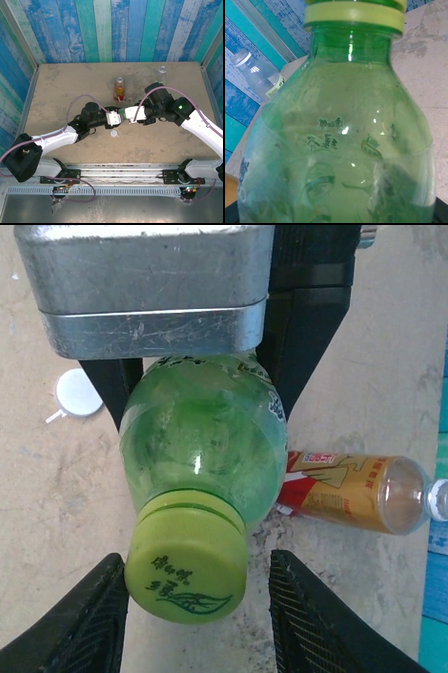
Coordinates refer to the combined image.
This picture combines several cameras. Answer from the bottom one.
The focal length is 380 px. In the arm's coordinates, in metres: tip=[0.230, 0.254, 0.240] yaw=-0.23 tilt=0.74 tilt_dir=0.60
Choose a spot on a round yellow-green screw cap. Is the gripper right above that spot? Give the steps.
Round yellow-green screw cap: pixel (186, 575)
Going straight down, the gripper lands at: (199, 571)
Offset right in the image ≈ -0.007 m
Offset up in the image ≈ 0.001 m
Image right, in the arm's axes = (cos(yaw), sin(yaw)) = (cos(-0.23), sin(-0.23)) = (0.974, -0.228)
Image up, in the arm's axes = (-sin(yaw), cos(yaw)) = (0.228, 0.974)
Move = offset right × image right + offset up × image up = -0.007 × (0.974, -0.228) + 0.001 × (0.228, 0.974) = (-0.007, 0.003) m
Goal = tip + move = (0.230, 0.254) + (-0.007, 0.003) = (0.223, 0.257) m
Length of the move = √((-0.007)² + 0.003²) = 0.008 m
Lined up (within 0.02 m)? 0.008 < 0.02, so yes
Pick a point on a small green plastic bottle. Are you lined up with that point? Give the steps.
Small green plastic bottle: pixel (203, 433)
Going straight down, the gripper lands at: (199, 571)
Offset right in the image ≈ 0.006 m
Offset up in the image ≈ 0.036 m
Image right, in the arm's axes = (cos(yaw), sin(yaw)) = (cos(-0.23), sin(-0.23)) = (0.974, -0.228)
Image up, in the arm's axes = (-sin(yaw), cos(yaw)) = (0.228, 0.974)
Move = offset right × image right + offset up × image up = 0.006 × (0.974, -0.228) + 0.036 × (0.228, 0.974) = (0.014, 0.034) m
Goal = tip + move = (0.230, 0.254) + (0.014, 0.034) = (0.244, 0.288) m
Length of the move = √(0.014² + 0.034²) = 0.037 m
Lined up (within 0.02 m)? 0.037 ≥ 0.02, so no
